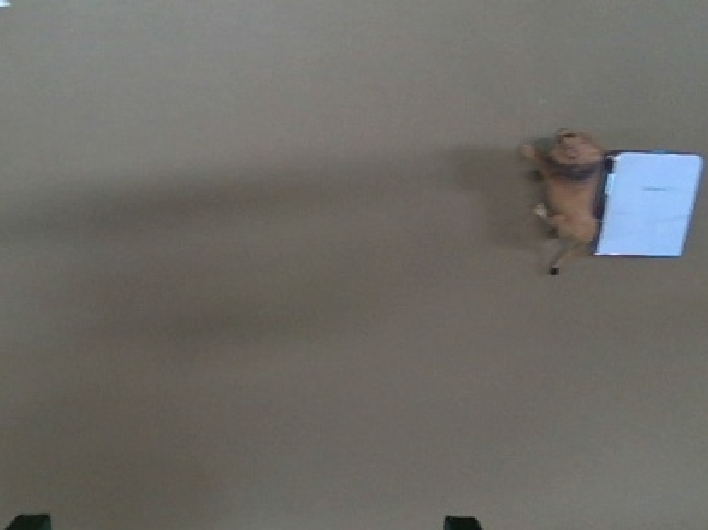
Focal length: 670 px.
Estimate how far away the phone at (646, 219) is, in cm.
55.2
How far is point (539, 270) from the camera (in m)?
0.549
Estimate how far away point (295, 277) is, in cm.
52.2
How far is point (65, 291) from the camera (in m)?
0.500
